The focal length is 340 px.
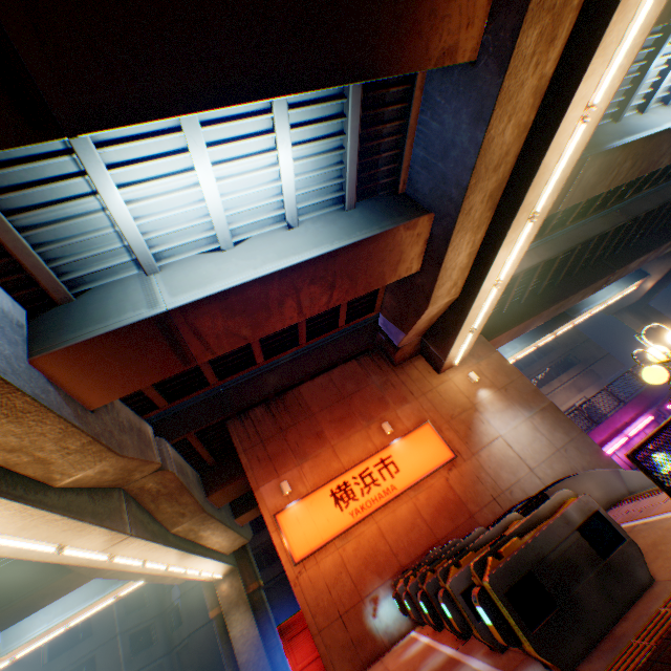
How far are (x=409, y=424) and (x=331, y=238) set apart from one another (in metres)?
8.45

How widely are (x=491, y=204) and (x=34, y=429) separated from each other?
37.4ft

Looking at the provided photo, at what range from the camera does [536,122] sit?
735 centimetres

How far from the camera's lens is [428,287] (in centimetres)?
1068

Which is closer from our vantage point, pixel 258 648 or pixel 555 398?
pixel 258 648

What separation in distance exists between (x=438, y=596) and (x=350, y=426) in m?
7.92

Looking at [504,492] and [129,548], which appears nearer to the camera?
[129,548]

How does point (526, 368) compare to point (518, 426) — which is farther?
point (526, 368)

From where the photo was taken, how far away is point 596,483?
805 centimetres

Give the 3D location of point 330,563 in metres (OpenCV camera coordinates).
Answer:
(-0.15, 7.27, 10.70)

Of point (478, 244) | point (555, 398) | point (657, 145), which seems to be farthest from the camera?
point (555, 398)

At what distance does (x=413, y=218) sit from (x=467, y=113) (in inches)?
101

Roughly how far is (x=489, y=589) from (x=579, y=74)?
882 centimetres

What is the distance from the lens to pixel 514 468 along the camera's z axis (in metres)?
12.5

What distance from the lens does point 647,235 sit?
27.2m

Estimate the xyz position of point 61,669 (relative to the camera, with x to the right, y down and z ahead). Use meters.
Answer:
(-21.82, 26.58, 26.70)

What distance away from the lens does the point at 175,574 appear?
15.7 meters

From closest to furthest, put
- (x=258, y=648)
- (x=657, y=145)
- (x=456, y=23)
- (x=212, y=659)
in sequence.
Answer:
(x=456, y=23)
(x=657, y=145)
(x=258, y=648)
(x=212, y=659)

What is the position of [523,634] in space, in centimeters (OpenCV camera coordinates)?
(214, 340, 381)

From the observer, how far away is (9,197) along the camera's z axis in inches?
221

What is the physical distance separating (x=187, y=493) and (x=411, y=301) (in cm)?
1102

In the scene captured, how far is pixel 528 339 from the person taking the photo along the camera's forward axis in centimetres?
2748

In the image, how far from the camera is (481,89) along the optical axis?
6633mm
